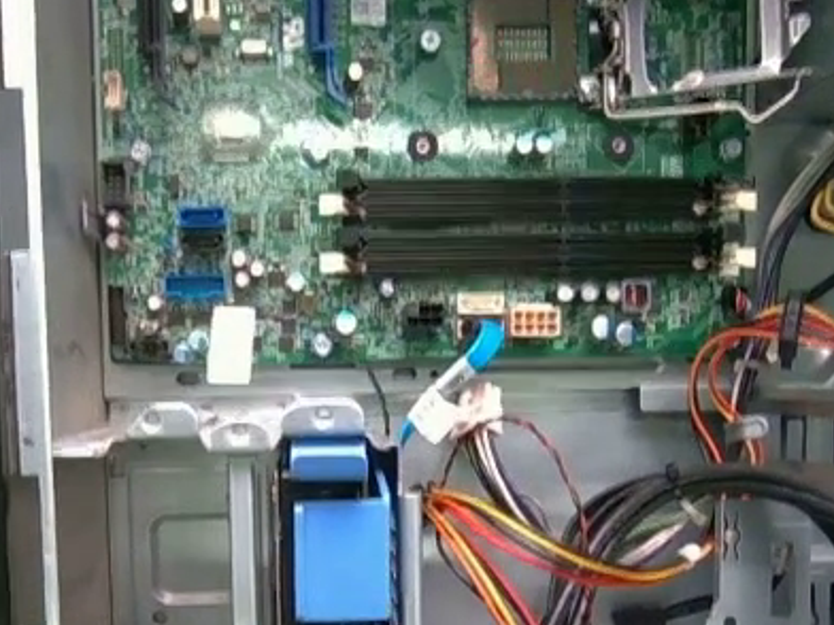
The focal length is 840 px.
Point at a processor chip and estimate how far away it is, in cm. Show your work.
Position in the image: (526, 37)
Opposite edges: (471, 45), (577, 45)
Size in pixels = 577 − 471 = 106 px
True size ≈ 4.0 cm
Distance = focal length × true size ÷ size in pixels = 840 × 4.0 ÷ 106 = 31.7 cm
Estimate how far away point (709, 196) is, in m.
0.310
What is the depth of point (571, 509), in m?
0.339
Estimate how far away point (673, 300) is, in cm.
32.4
